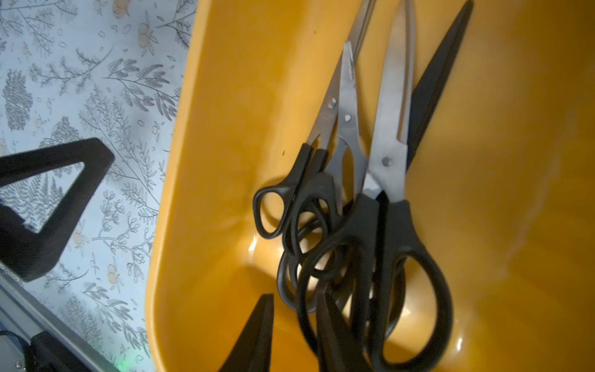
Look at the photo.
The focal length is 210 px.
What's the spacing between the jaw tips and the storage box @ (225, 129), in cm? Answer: 8.2 cm
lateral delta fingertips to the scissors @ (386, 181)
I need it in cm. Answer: Right: 4.2 cm
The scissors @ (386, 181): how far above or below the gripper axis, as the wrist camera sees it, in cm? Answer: Up: 4.6 cm
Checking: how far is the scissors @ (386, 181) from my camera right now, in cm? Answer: 9.7 cm
